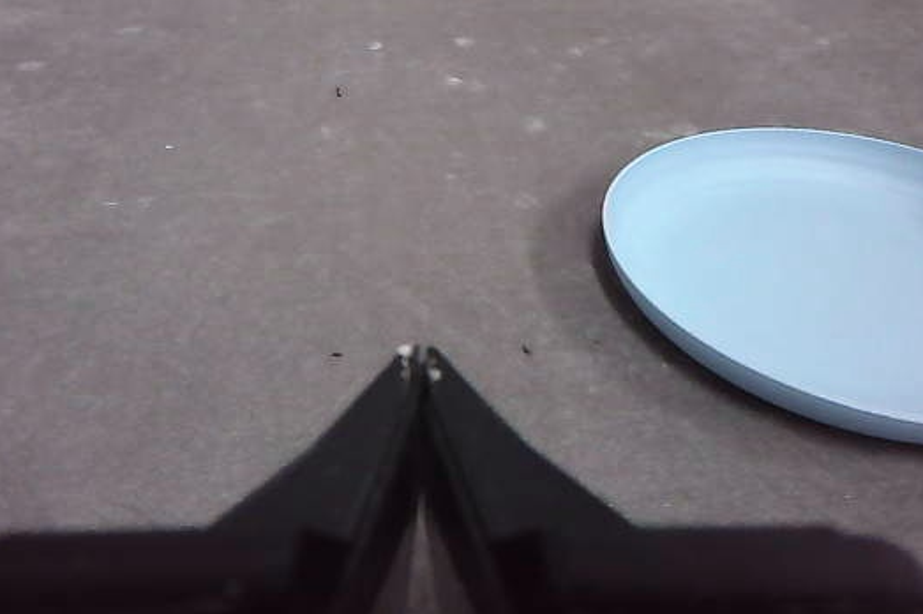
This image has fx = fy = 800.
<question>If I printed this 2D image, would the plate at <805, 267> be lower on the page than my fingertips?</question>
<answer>no</answer>
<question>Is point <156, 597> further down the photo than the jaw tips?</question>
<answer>yes</answer>
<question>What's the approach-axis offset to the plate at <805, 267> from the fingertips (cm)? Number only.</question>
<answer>20.4</answer>
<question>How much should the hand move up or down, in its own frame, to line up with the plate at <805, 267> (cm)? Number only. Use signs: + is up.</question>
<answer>-7.3</answer>
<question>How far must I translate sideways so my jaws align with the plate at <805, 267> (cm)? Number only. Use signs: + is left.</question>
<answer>-16.7</answer>
